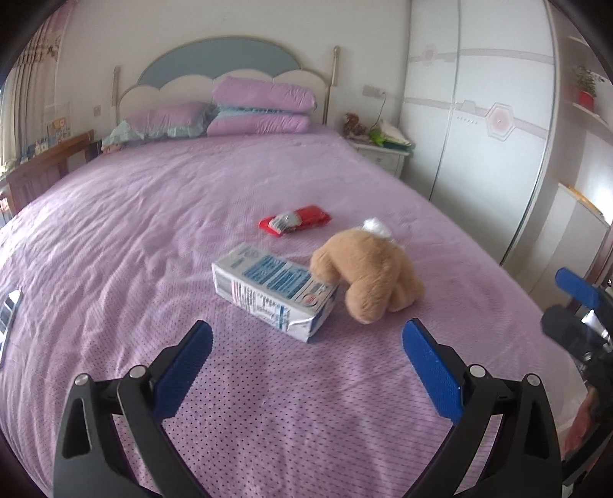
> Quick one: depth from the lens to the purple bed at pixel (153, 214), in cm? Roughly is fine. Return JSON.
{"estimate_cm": 37}
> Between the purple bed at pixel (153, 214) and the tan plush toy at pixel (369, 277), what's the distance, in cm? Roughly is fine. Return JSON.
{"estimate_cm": 40}
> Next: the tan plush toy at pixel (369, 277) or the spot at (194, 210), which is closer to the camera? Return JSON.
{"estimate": "tan plush toy at pixel (369, 277)"}
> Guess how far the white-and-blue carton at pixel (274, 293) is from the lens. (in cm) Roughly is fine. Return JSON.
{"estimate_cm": 19}
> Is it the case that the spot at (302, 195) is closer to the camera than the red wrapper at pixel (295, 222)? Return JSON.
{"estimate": false}
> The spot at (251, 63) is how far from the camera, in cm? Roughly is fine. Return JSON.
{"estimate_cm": 124}
